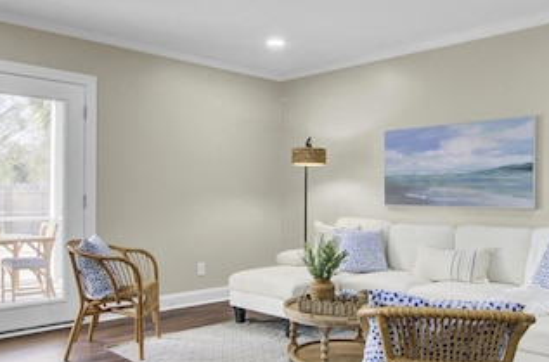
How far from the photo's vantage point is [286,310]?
338 cm

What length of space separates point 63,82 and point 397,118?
2986 mm

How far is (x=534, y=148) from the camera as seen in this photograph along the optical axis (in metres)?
4.15

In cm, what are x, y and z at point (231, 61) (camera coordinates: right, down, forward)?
(-44, -124, 575)

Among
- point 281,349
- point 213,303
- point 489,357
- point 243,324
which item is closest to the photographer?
point 489,357

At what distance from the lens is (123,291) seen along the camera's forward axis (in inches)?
149

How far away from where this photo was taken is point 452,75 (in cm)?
472

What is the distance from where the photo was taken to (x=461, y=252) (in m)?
4.17

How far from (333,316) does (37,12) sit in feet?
10.7

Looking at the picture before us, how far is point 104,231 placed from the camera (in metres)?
4.87

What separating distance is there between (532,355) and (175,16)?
3.51 m

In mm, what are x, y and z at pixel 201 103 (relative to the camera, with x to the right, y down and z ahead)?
(-730, -783, 5597)

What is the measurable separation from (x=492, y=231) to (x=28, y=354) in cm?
362

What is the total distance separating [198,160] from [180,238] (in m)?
0.81

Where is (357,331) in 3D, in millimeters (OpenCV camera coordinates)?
(657, 1188, 4135)

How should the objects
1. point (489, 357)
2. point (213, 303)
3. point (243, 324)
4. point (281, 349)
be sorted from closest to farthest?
point (489, 357) < point (281, 349) < point (243, 324) < point (213, 303)

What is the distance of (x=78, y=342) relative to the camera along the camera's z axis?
13.8 feet

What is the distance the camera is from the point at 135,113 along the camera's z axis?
5.12m

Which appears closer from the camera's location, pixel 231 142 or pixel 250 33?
pixel 250 33

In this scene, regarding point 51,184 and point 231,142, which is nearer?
point 51,184

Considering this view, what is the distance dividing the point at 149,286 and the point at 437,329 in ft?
8.76

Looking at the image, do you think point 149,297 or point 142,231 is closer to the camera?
point 149,297

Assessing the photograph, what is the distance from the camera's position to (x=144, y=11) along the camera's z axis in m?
4.29
